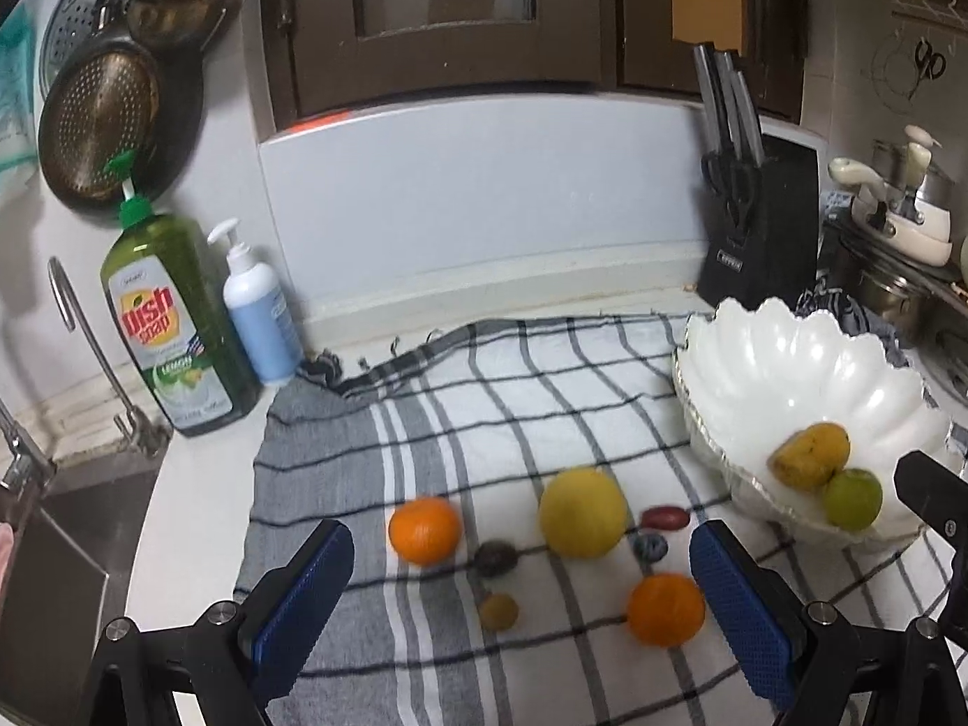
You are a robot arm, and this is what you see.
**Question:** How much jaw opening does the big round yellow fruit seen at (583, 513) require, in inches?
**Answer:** 2.2

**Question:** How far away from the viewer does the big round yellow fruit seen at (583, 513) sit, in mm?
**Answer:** 242

